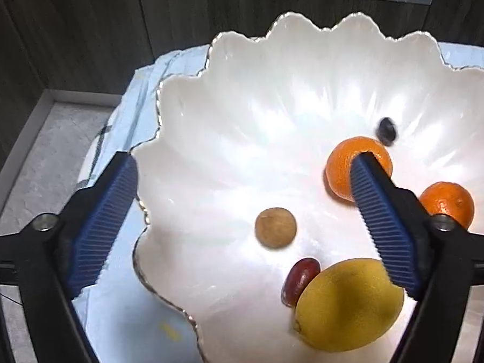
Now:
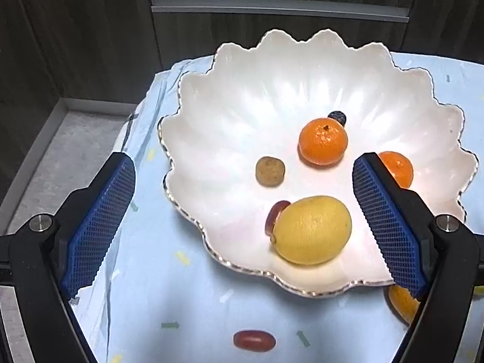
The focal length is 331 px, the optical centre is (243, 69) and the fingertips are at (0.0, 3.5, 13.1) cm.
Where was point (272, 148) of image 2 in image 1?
[290, 176]
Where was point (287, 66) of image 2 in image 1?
[306, 62]
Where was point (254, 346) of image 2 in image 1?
out of view
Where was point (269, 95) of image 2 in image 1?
[283, 101]
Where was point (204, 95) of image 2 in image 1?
[195, 107]
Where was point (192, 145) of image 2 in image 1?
[178, 180]
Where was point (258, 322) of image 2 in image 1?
out of view
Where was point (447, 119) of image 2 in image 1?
out of view
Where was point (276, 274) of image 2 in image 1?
out of view
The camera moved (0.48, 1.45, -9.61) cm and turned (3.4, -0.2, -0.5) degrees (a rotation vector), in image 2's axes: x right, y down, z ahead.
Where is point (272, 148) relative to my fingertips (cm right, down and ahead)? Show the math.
Match in image 1: (290, 176)
Lens distortion: small
With the camera's turn undone = (290, 176) rotated by (-3.4, 0.2, 0.5) degrees = (291, 199)
Shift in y = 199 - 148 = 51 px
Pixels from centre = 199 - 69 = 130 px
Depth = (focal length * move down - pixels from centre * move ahead) / shift = (331 * 1.45 - 130 * (-9.61)) / 51 = (479.95 - (-1249.3)) / 51 = 1729.25 / 51 = 33.9 cm
Right of the camera ~ 3.1 cm
Down from the camera ~ 8.2 cm
Offset = (right, down, depth) - fingertips = (3.1, 8.2, 33.9) - (0.0, 3.5, 13.1) = (3.1, 4.7, 20.8) cm
Between the fingers? no
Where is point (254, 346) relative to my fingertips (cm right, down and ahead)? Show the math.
Match in image 1: out of view, so can't triangulate
Depth by eye ~ 17.6 cm
Right of the camera ~ 0.8 cm
Down from the camera ~ 20.0 cm
Offset = (right, down, depth) - fingertips = (0.8, 20.0, 17.6) - (0.0, 3.5, 13.1) = (0.8, 16.5, 4.5) cm
Between the fingers? no
